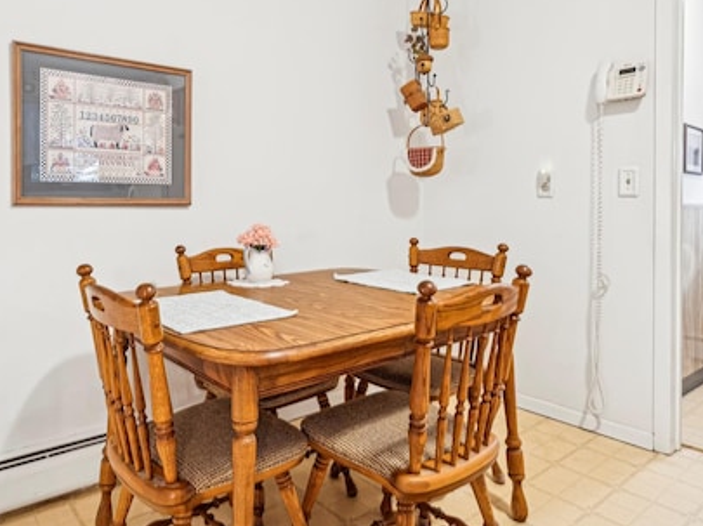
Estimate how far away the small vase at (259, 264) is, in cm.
205.1
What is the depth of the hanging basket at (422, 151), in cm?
288.1
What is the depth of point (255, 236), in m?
2.031
